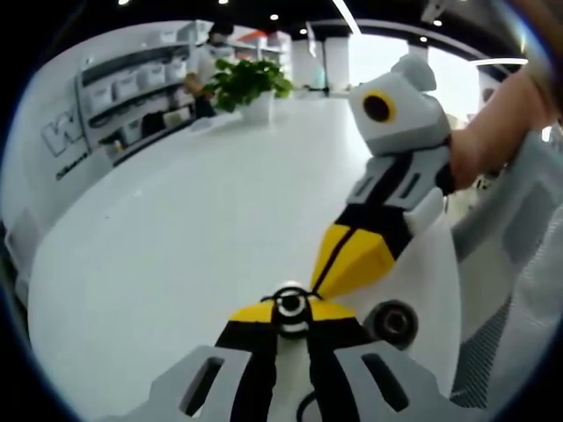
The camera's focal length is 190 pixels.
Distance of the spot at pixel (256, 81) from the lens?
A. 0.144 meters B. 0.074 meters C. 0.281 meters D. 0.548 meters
D.
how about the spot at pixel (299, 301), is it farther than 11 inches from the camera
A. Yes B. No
B.
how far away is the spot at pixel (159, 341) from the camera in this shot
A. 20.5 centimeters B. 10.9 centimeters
B.
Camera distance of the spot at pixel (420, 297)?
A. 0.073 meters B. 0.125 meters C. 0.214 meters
B.
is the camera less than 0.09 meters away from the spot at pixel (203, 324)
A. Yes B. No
B.
